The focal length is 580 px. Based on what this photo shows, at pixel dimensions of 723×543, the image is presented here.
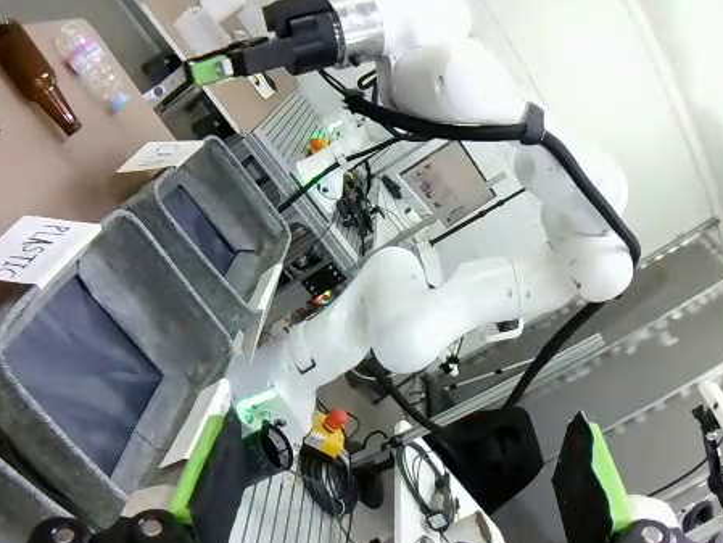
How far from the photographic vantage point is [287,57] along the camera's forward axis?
1.943 feet

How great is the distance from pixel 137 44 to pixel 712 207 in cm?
375.1

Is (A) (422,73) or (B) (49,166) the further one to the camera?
(B) (49,166)

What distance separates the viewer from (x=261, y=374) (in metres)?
0.984

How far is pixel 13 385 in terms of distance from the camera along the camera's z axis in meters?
0.380

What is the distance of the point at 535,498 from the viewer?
9.706ft

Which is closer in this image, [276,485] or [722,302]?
[276,485]

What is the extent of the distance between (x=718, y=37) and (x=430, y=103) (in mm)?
2600

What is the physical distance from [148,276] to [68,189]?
17.7 cm

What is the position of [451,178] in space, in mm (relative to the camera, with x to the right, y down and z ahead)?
(431, -448, 2755)

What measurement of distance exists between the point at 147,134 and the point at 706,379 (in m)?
3.041

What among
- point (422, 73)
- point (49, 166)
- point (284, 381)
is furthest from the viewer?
point (284, 381)

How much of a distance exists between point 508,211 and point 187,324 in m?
2.924

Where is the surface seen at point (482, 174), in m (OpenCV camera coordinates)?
(0.577, -0.464, 2.731)

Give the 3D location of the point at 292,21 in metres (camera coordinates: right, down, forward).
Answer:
(-0.074, -0.268, 0.586)

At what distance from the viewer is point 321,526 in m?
1.047

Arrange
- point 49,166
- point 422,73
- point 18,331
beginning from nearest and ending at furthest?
point 18,331 < point 422,73 < point 49,166

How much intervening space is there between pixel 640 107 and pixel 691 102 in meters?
0.337

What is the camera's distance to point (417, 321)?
0.878m

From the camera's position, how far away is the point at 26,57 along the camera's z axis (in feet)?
2.162

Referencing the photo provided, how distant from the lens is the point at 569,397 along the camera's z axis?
3.278 metres

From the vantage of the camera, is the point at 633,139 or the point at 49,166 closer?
the point at 49,166

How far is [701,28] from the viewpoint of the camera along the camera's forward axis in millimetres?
2457
